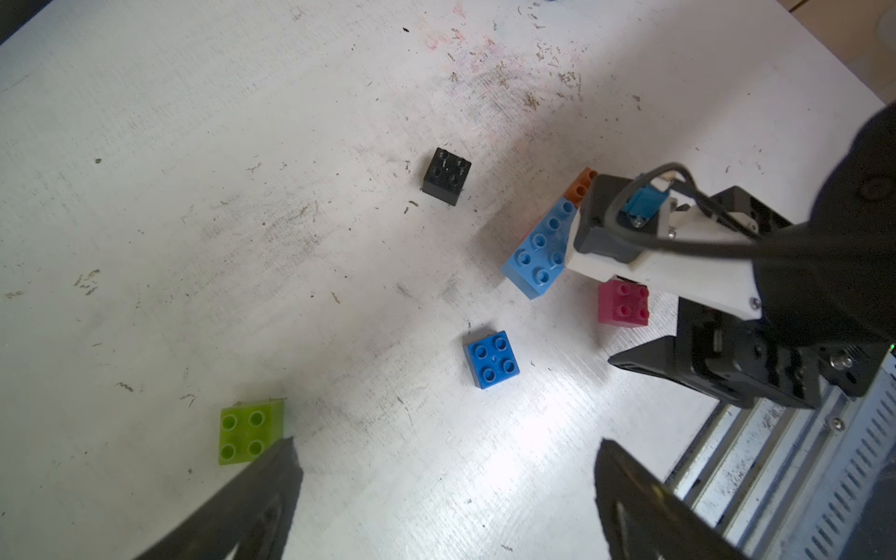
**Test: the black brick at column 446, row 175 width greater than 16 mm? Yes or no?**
yes

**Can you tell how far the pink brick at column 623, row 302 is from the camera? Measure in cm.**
Measured from the camera, the pink brick at column 623, row 302 is 24.9 cm away.

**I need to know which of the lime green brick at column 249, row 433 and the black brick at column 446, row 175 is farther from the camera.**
Between the lime green brick at column 249, row 433 and the black brick at column 446, row 175, the more distant from the lens is the black brick.

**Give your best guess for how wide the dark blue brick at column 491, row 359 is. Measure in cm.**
The width of the dark blue brick at column 491, row 359 is 3.3 cm.

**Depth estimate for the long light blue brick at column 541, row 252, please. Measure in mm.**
The distance between the lens and the long light blue brick at column 541, row 252 is 208 mm.

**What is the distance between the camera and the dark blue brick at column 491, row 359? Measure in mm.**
Relative to the camera, the dark blue brick at column 491, row 359 sits at a depth of 227 mm.

